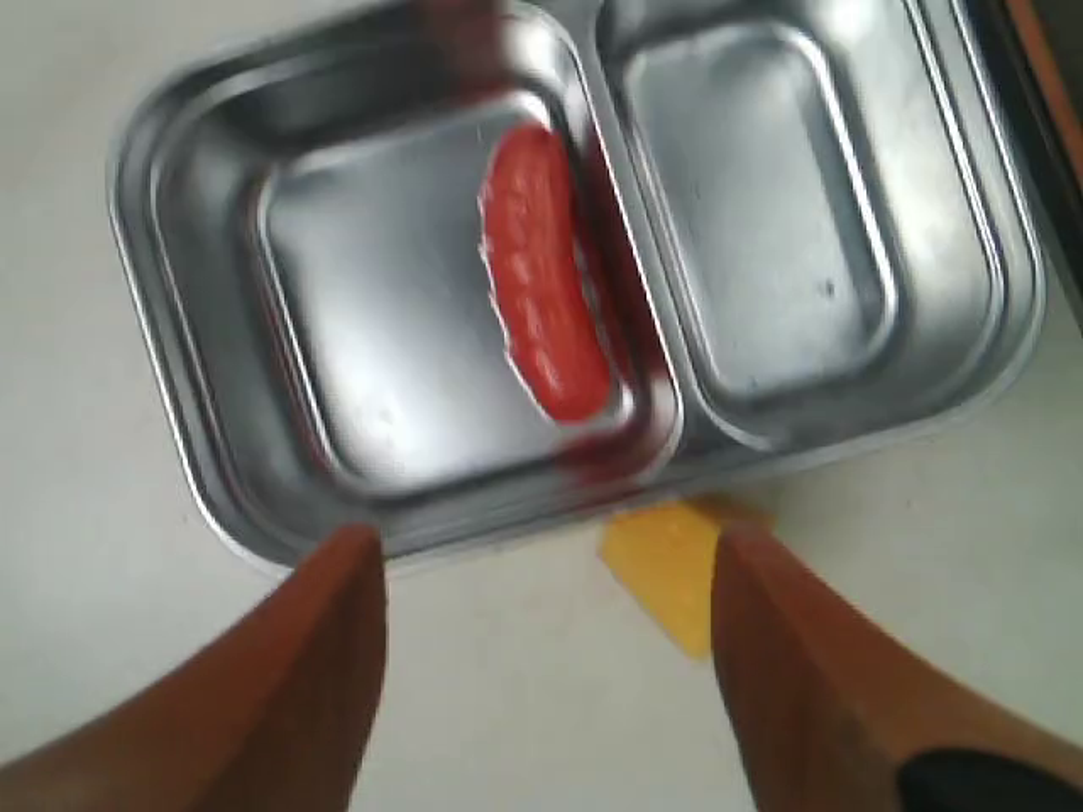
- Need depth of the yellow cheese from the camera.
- Looks like 25.3cm.
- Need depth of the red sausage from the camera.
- Looks like 24.6cm.
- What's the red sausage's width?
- Around 2.5cm across.
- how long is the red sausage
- Best guess, 8.9cm.
